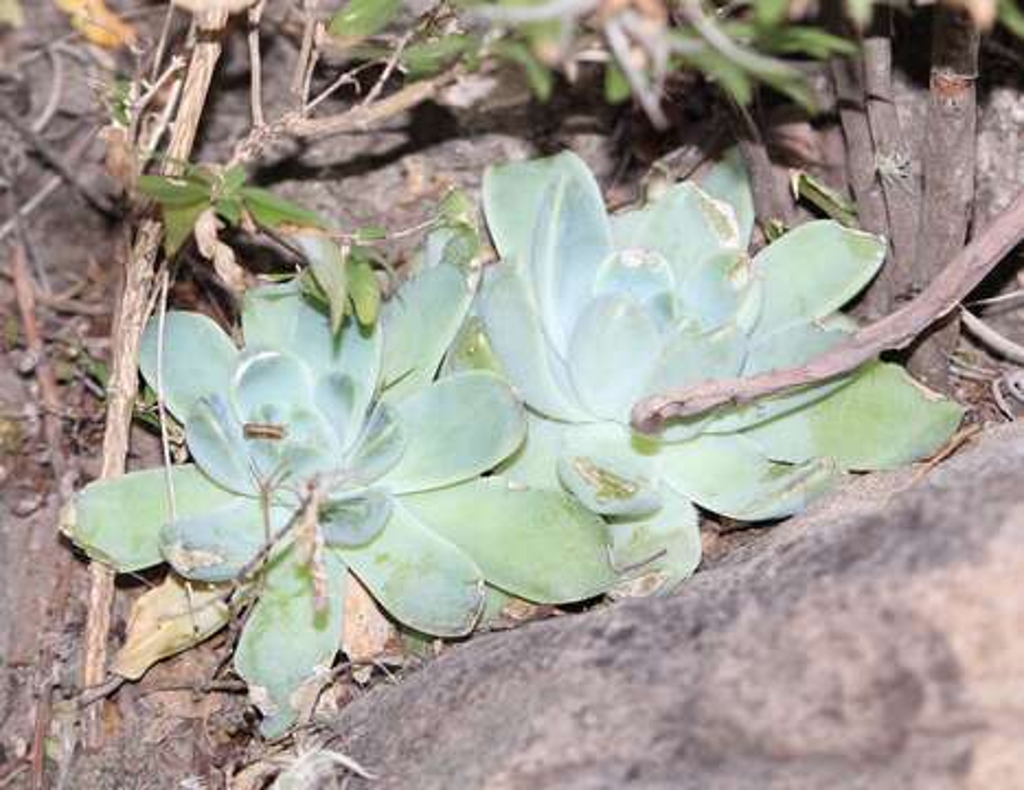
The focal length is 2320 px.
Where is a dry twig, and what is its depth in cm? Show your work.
Pixel: (128, 343)
Edge pixels: (88, 745), (207, 20)
Apparent span = √((207 − 88)² + (745 − 20)²) = 735 px
Physical span ≈ 23.6 cm
Distance = focal length × physical span / apparent span = 2320 × 23.6 / 735 = 74.5 cm
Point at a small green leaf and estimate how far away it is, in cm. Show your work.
Pixel: (290, 637)
Edge pixels: (264, 734), (325, 551)
Apparent span = √((325 − 264)² + (734 − 551)²) = 193 px
Physical span ≈ 5.9 cm
Distance = focal length × physical span / apparent span = 2320 × 5.9 / 193 = 70.9 cm
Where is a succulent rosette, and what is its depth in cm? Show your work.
Pixel: (338, 481)
Edge pixels: (88, 486), (601, 525)
Apparent span = √((601 − 88)² + (525 − 486)²) = 514 px
Physical span ≈ 15.8 cm
Distance = focal length × physical span / apparent span = 2320 × 15.8 / 514 = 71.3 cm
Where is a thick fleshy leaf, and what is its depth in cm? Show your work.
Pixel: (865, 424)
Edge pixels: (746, 435), (961, 409)
Apparent span = √((961 − 746)² + (435 − 409)²) = 217 px
Physical span ≈ 6.8 cm
Distance = focal length × physical span / apparent span = 2320 × 6.8 / 217 = 72.7 cm
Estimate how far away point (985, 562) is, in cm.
60.2
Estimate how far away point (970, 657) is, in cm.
59.6
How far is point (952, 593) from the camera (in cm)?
60.1
